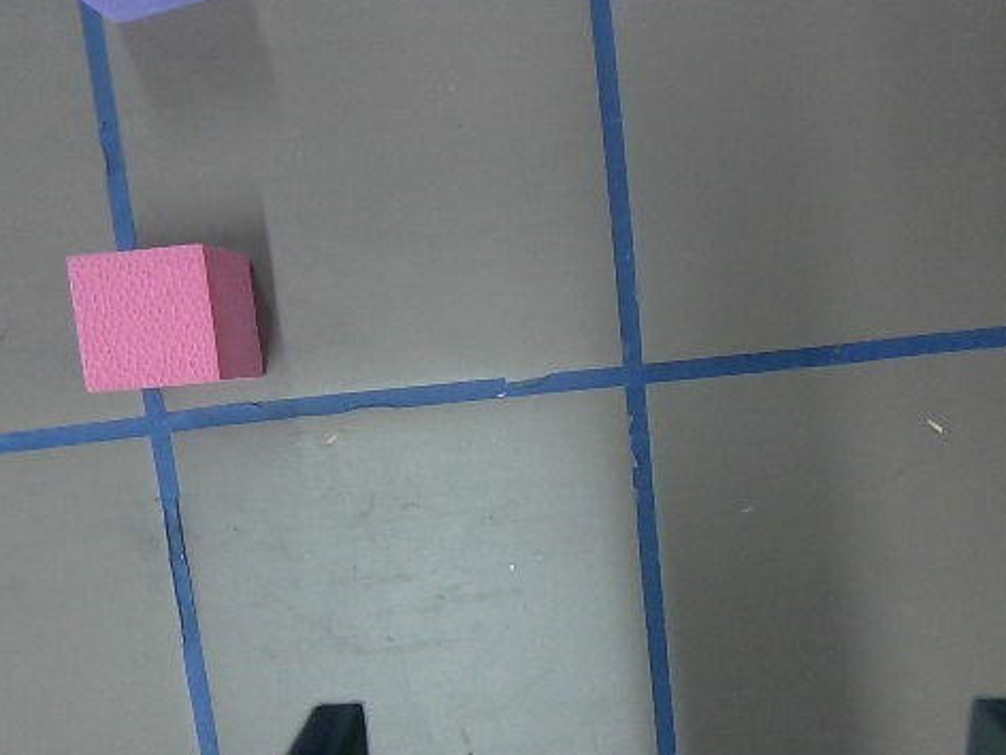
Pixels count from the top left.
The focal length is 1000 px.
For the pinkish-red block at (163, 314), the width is 7.7cm.
